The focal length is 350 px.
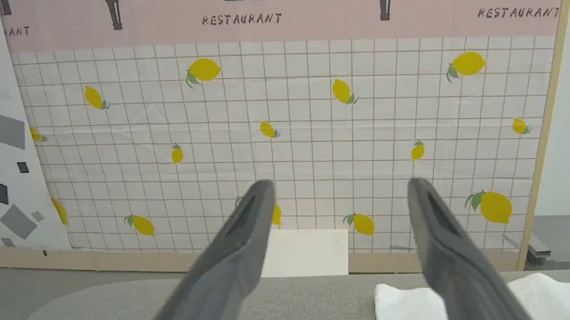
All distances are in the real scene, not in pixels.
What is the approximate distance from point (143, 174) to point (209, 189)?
178 millimetres

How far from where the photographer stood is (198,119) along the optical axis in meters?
0.876

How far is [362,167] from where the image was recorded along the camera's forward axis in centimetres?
84.7

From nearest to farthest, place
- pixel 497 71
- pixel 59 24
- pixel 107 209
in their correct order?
pixel 497 71, pixel 59 24, pixel 107 209

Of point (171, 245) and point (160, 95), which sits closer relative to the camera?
point (160, 95)

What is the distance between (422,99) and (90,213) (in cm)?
94.0

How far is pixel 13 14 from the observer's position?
855 mm

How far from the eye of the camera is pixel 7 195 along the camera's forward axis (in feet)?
3.399

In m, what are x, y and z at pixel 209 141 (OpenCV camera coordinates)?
(-0.188, -0.046, 0.891)

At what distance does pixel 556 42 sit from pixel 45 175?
131.1 cm

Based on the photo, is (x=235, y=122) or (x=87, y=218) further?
(x=87, y=218)

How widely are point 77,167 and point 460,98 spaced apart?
99.0 centimetres

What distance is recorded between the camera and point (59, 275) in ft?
3.612

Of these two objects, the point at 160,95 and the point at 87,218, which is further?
the point at 87,218

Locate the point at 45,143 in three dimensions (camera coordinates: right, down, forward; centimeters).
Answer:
(-62.1, -4.2, 96.2)

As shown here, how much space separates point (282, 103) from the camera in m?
0.829

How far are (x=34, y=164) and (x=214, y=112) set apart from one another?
52.4cm

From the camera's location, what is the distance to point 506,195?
80.6 cm

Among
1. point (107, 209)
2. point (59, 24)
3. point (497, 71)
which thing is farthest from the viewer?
point (107, 209)

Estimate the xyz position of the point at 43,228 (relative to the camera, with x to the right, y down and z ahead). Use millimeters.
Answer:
(-697, 199, 1059)

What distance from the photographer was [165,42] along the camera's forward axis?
2.704ft

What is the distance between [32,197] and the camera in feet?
3.361

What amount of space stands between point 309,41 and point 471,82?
14.89 inches
